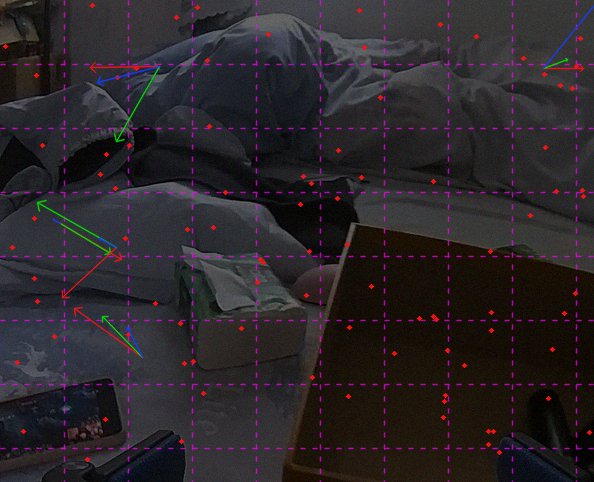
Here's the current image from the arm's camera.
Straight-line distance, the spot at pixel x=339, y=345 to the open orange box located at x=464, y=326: eleven centimetres.
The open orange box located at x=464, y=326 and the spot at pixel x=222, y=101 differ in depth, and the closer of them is the open orange box located at x=464, y=326.
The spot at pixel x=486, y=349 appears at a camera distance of forty centimetres.
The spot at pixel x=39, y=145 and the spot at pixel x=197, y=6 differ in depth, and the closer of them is the spot at pixel x=39, y=145.
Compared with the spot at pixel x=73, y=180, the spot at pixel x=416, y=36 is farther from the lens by seventy-three centimetres.
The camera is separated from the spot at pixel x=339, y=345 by forty centimetres.
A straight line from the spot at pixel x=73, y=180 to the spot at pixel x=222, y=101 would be thirty-four centimetres long.
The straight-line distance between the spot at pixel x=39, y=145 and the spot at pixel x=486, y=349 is sixty centimetres.
